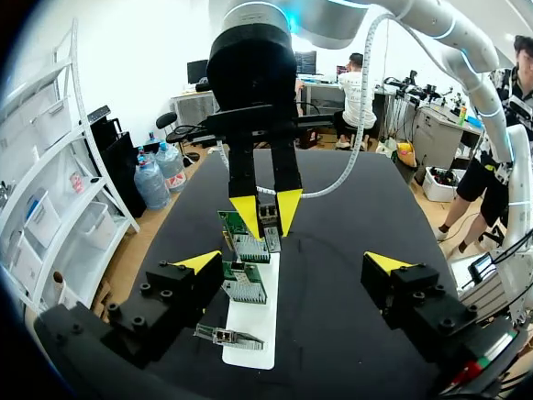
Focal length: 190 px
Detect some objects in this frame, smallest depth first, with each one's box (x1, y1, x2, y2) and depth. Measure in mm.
1. green circuit board: [222, 261, 267, 305], 207 mm
2. white plastic tray: [222, 253, 280, 370], 250 mm
3. green circuit board: [217, 211, 271, 263], 293 mm
4. grey cabinet: [413, 108, 482, 183], 1418 mm
5. white storage bin: [422, 167, 465, 202], 1474 mm
6. black stool: [156, 112, 200, 167], 1826 mm
7. computer monitor: [187, 60, 208, 84], 2214 mm
8. computer monitor: [294, 51, 316, 74], 2352 mm

